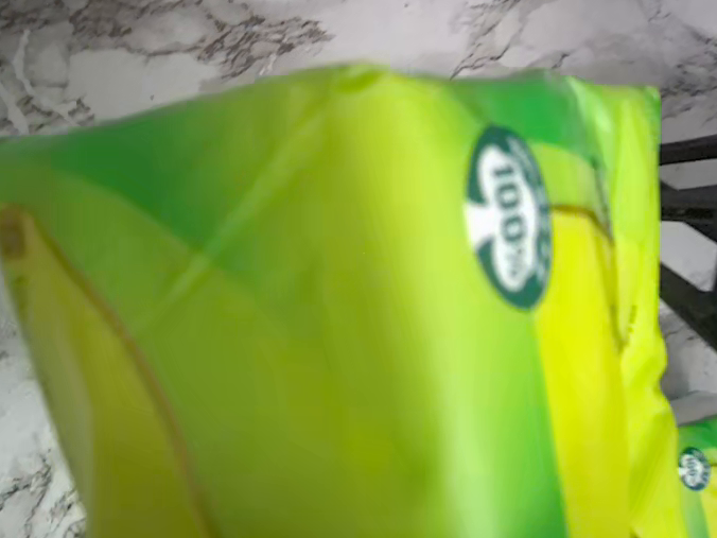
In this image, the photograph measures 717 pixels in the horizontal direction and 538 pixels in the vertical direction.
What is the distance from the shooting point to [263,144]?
5.7 centimetres

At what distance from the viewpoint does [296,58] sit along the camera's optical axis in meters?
0.330

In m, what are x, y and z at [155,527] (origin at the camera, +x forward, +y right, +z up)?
(0.064, -0.017, -0.020)

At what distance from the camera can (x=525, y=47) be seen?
1.275 feet

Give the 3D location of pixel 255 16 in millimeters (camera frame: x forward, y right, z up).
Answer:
(324, -49, 113)

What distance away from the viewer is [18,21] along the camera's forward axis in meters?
0.280

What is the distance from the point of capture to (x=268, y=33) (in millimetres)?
325

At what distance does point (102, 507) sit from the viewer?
0.066 meters

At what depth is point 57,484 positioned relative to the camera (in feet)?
0.898

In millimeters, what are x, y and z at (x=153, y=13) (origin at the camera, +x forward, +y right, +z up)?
(303, -92, 107)

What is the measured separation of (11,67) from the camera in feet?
0.909

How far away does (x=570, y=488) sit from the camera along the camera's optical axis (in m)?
0.066

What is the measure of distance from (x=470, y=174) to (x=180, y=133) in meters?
0.025
